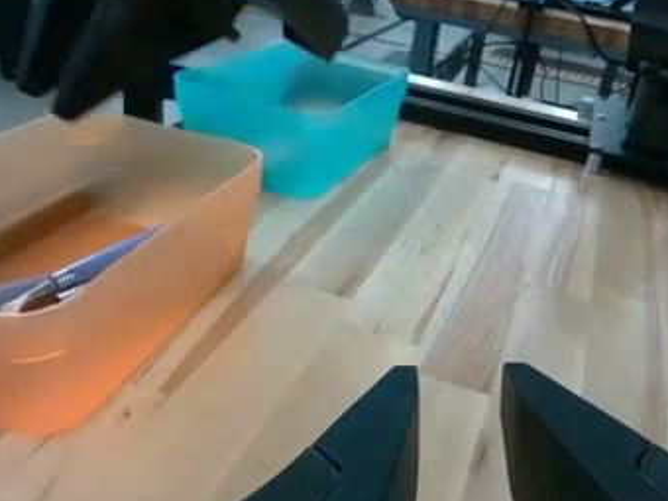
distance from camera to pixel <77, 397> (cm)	26.7
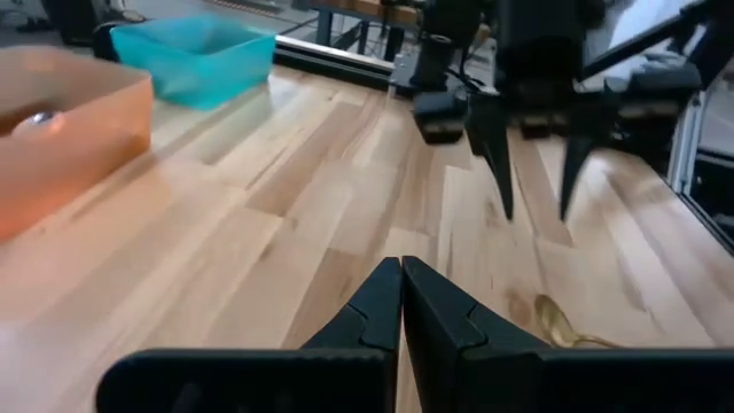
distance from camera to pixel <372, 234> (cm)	31.8
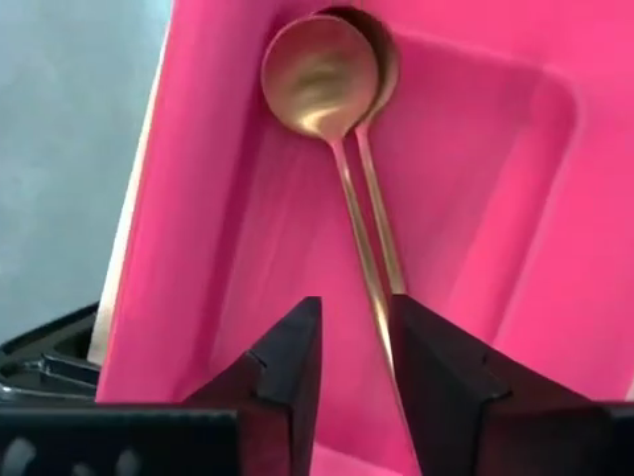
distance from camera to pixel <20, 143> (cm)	105.7
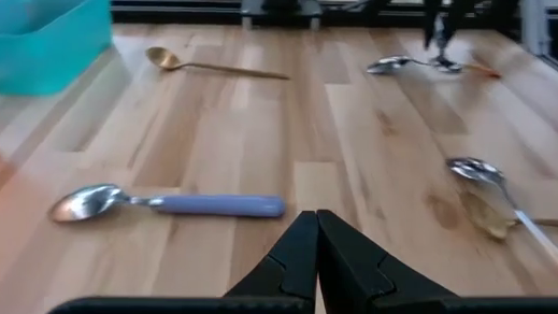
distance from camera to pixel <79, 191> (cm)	25.4
